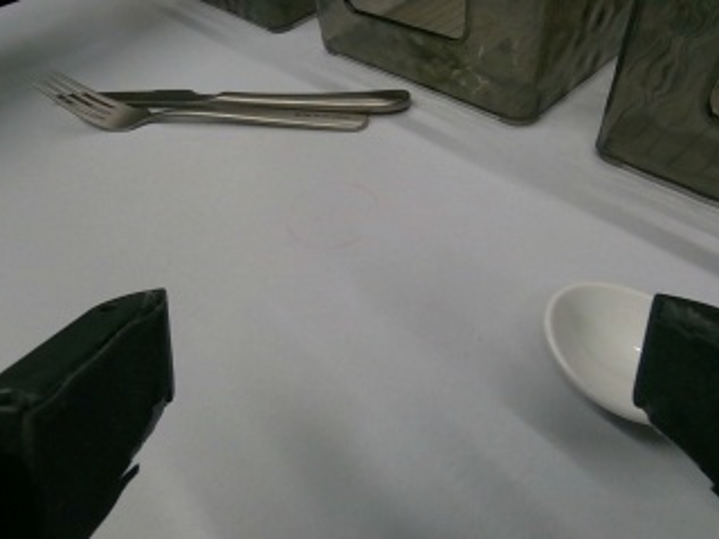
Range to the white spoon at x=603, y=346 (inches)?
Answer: approx. 5.7 in
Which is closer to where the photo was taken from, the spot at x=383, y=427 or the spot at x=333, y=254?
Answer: the spot at x=383, y=427
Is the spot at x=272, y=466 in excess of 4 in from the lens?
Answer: yes
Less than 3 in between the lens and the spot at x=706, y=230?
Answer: no
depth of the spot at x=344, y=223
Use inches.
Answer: approx. 7.9 in
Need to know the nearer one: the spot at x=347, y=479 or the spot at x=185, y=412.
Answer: the spot at x=347, y=479
